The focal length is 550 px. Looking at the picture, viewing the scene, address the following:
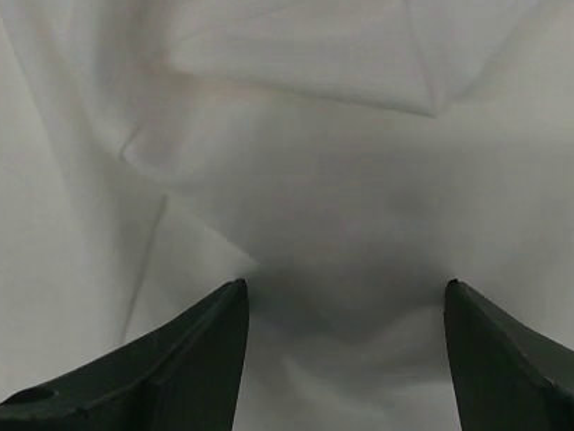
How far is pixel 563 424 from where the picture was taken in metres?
0.06

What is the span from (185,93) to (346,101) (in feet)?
0.13

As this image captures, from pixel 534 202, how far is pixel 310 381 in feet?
0.27

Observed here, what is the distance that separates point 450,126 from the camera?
5.48 inches

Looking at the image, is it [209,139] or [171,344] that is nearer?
[171,344]

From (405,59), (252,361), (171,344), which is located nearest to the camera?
(171,344)

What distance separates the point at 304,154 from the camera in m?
0.14

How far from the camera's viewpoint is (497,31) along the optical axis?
5.16 inches

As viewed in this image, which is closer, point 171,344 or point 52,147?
point 171,344

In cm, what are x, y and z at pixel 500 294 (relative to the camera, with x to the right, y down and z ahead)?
(6.1, 2.3, 15.2)

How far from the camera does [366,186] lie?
5.75 inches

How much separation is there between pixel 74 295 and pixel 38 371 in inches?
1.15

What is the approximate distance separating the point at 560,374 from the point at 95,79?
0.409 feet

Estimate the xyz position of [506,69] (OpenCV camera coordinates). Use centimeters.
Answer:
(5.5, -3.7, 13.4)

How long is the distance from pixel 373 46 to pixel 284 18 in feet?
0.07

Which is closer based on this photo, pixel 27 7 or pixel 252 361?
pixel 27 7

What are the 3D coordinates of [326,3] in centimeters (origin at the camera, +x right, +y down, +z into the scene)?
(1.0, -5.1, 13.3)

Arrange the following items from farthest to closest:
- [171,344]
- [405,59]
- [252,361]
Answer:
[252,361], [405,59], [171,344]

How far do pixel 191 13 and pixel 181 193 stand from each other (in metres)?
0.05

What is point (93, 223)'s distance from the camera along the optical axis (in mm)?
156

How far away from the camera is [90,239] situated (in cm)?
15.8

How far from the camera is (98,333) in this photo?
166 millimetres

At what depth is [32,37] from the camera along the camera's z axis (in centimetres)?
14.3
